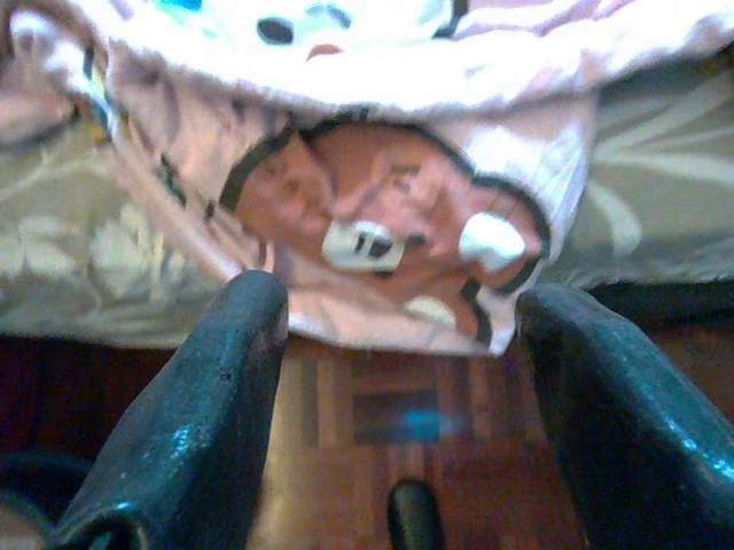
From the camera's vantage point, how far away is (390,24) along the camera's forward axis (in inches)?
11.09

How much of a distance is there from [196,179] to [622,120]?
0.273m

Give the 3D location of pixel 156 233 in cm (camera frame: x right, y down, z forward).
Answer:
(-13.8, -2.8, 30.2)

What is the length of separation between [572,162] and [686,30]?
0.287ft

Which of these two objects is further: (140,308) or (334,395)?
(334,395)

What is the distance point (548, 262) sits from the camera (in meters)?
0.305

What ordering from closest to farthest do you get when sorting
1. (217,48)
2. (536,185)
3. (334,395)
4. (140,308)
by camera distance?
(217,48) → (536,185) → (140,308) → (334,395)

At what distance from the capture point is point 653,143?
0.990ft

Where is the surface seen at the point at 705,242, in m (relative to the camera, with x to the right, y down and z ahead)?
(0.250, -0.025, 0.335)

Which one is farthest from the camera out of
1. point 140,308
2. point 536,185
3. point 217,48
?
point 140,308

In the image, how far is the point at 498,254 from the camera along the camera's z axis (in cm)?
28.7

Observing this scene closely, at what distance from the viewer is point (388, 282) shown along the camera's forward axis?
30.7 cm

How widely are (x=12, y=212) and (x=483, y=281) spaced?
1.028ft

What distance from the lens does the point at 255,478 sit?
0.075 m

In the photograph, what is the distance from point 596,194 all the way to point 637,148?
39 millimetres

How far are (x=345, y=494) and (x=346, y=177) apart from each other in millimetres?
554

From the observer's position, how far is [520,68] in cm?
26.7

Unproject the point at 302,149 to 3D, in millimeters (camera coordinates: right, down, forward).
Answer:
(-37, -72, 260)

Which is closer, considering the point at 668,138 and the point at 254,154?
the point at 254,154

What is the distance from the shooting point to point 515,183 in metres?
0.280

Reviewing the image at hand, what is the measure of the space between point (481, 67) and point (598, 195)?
0.119 m

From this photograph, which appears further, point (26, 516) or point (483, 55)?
point (26, 516)

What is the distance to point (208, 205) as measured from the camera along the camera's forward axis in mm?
272
